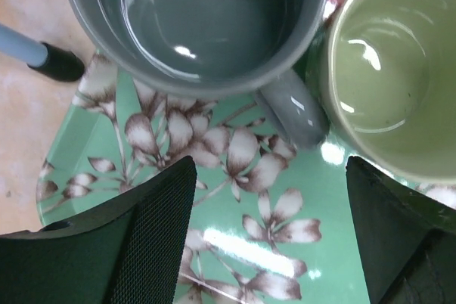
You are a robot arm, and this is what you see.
Question: If you convert top-origin pixel y to y-up coordinates using y' = height - y, which has the smaller y', the grey mug or the pale green cup?
Answer: the pale green cup

Question: Is the pale green cup's pixel x-coordinate greater than half the image width?
Answer: yes

Question: If one arm comes in from the left edge of the photo and another from the right, which arm is farther from the pale green cup, left or right?
Answer: left

